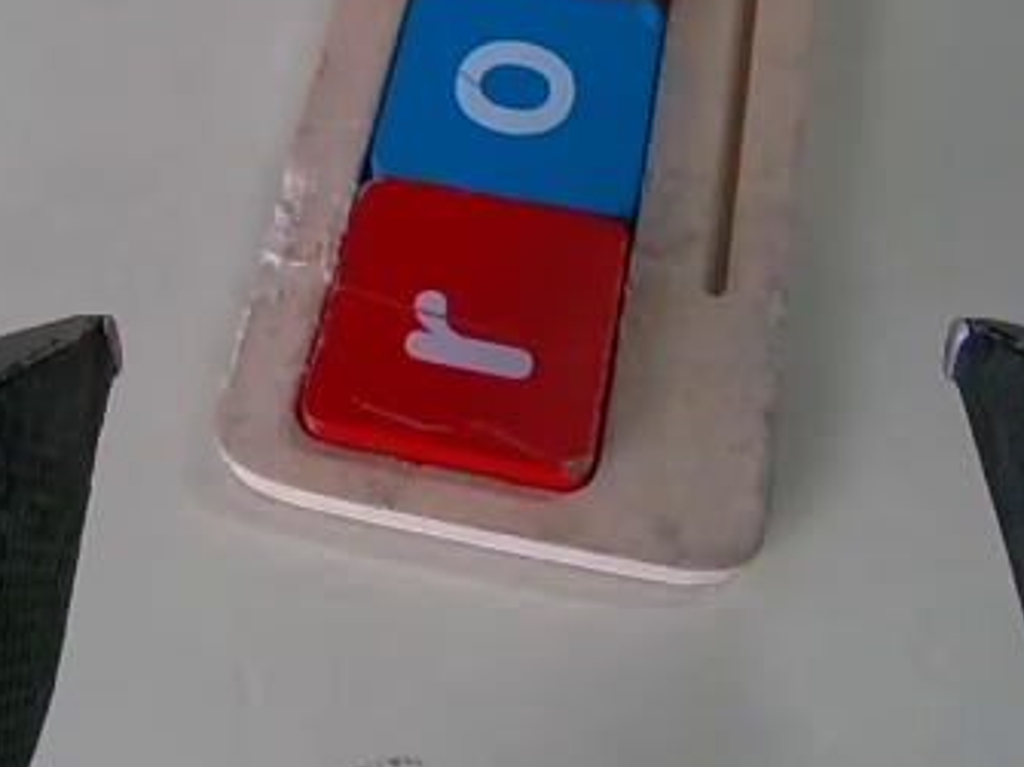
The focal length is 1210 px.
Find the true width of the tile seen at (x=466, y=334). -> Around 3.0 centimetres
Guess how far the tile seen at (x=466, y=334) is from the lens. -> Around 12.7 centimetres
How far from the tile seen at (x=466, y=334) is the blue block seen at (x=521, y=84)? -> Around 3.2 centimetres
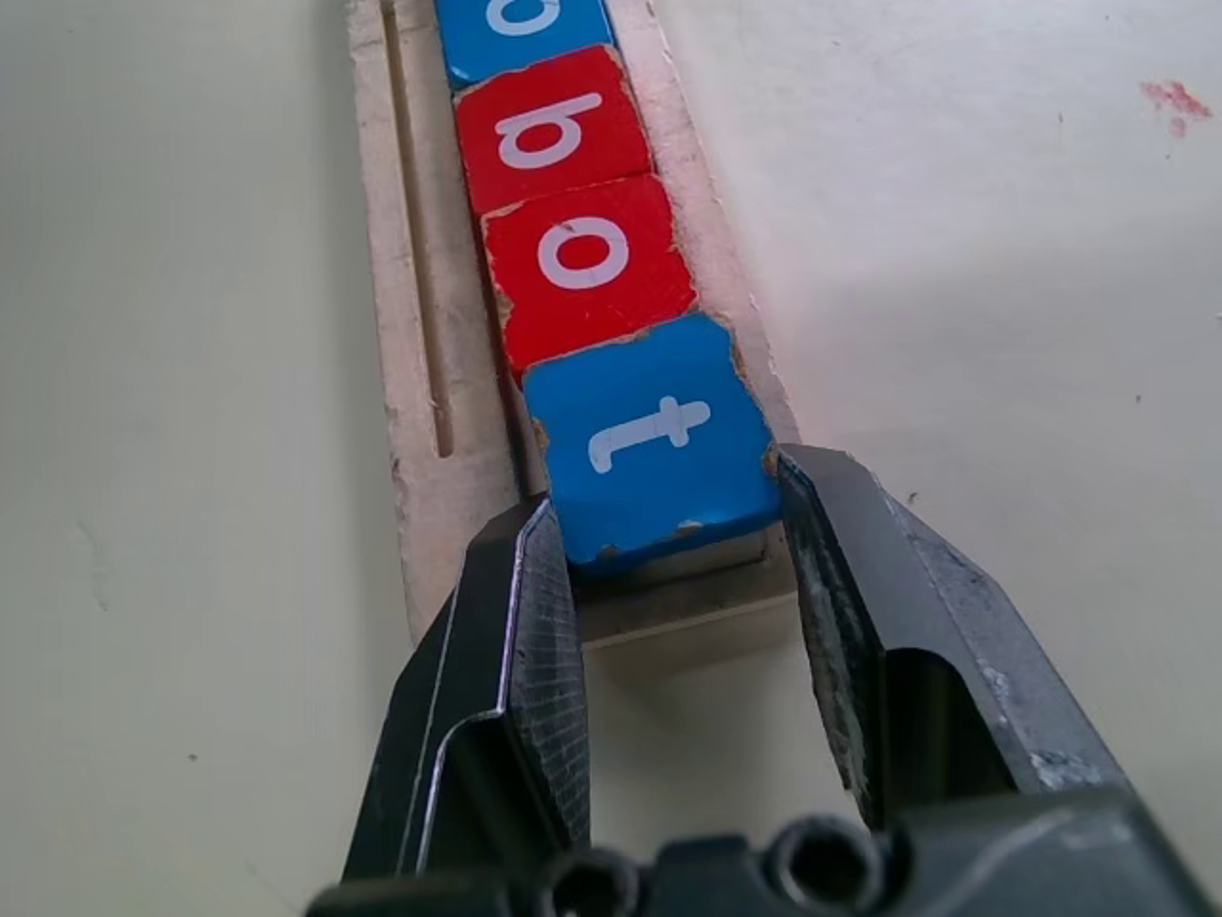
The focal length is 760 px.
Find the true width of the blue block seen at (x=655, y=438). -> Around 2.8 centimetres
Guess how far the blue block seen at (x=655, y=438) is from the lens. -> Around 9.7 centimetres
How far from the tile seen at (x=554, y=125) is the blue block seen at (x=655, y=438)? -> Around 6.0 centimetres
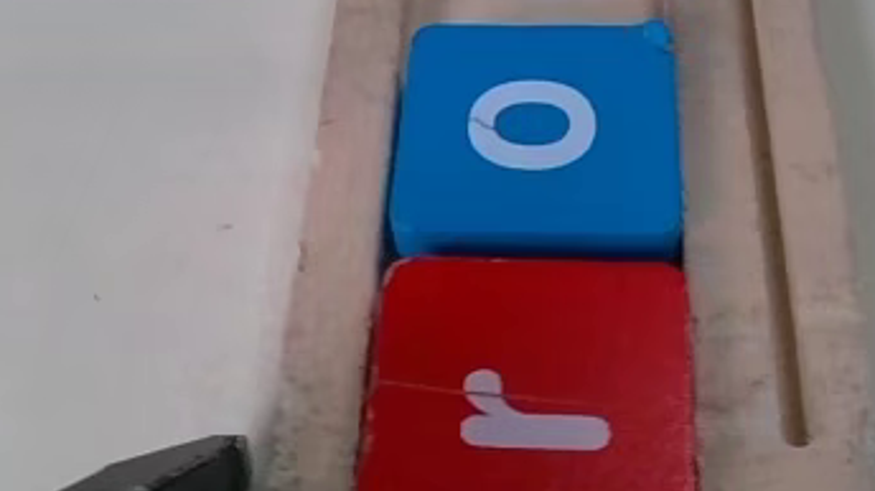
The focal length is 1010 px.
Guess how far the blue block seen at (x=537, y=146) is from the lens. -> Around 10.7 centimetres
